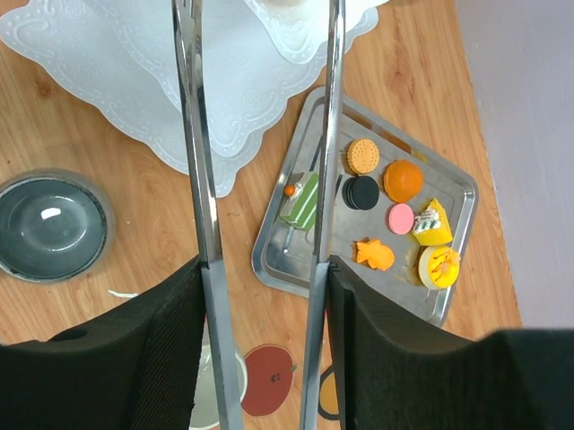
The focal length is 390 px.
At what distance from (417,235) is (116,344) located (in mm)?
544

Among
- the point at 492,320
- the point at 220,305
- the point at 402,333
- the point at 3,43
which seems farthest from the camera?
the point at 492,320

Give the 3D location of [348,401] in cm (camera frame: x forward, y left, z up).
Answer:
(9.4, -1.5, -4.6)

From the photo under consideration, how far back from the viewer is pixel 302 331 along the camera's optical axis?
49.2 cm

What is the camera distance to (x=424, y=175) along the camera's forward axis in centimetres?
57.7

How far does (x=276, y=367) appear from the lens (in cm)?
47.5

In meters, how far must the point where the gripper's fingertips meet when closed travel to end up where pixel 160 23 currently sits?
0.21

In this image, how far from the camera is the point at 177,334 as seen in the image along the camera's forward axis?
9.8cm

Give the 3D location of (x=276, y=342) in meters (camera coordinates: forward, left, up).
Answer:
(0.474, 0.013, -0.157)

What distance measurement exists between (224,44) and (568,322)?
693mm

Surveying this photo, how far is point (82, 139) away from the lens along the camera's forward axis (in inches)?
14.38

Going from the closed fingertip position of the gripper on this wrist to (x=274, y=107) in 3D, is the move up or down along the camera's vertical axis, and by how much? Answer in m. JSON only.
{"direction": "up", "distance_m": 0.104}

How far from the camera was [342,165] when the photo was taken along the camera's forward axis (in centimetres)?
50.8

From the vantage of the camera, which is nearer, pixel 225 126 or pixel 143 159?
pixel 225 126

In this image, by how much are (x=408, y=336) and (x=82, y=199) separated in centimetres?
34.2

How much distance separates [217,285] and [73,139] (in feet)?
1.02

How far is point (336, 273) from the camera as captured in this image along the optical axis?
0.393 ft

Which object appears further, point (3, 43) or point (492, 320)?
point (492, 320)

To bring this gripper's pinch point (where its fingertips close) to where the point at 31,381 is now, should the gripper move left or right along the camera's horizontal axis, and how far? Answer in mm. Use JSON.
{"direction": "left", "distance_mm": 24}

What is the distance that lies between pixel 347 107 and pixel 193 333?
0.44m

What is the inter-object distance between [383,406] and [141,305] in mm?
60

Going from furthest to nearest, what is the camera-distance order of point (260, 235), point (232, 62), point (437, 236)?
1. point (437, 236)
2. point (260, 235)
3. point (232, 62)

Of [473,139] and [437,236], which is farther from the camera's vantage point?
[473,139]

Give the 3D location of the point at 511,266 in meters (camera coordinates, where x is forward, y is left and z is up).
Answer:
(0.688, -0.402, -0.092)

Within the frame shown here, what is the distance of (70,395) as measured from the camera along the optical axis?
5.4 centimetres

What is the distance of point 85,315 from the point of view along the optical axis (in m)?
0.37

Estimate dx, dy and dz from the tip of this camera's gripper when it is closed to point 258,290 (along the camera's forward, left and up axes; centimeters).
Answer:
(31.1, 2.7, -7.1)
